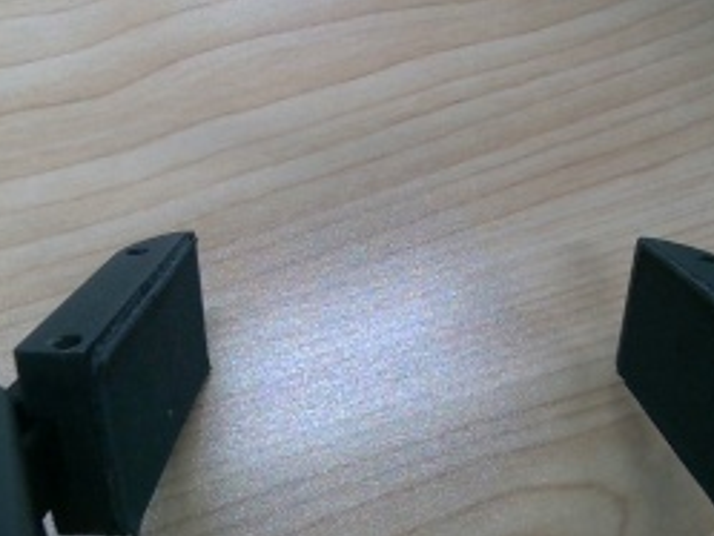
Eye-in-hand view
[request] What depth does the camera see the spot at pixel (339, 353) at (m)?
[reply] About 0.108 m
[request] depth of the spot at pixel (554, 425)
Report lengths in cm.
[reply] About 10.4 cm
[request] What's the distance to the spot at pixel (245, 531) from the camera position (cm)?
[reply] About 9.4 cm
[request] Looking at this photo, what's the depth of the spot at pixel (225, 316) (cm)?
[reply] About 11.0 cm
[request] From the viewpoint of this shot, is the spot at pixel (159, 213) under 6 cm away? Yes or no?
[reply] No
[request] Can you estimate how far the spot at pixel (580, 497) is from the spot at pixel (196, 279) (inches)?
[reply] About 2.8 in
